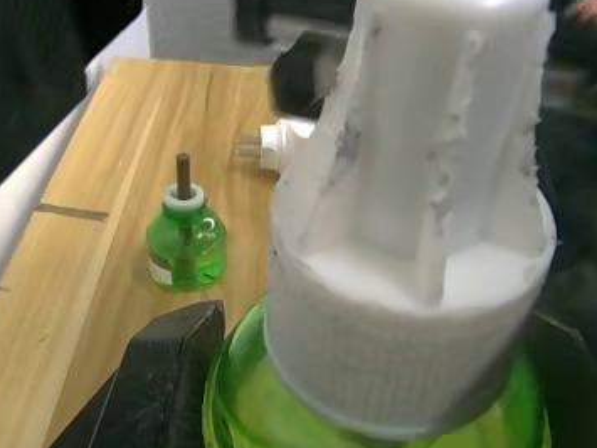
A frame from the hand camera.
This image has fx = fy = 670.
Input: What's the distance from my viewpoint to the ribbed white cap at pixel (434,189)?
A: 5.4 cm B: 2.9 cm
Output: A
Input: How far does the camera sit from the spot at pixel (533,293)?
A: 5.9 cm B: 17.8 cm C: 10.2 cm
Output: A
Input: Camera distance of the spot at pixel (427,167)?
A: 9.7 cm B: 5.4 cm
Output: B
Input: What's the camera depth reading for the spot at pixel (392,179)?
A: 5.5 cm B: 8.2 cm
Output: A
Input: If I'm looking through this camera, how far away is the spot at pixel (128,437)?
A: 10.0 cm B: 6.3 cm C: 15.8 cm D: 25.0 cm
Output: B
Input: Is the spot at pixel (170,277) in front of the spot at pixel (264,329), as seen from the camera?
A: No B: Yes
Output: A
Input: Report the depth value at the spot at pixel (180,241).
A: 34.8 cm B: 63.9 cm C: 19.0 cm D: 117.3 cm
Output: A
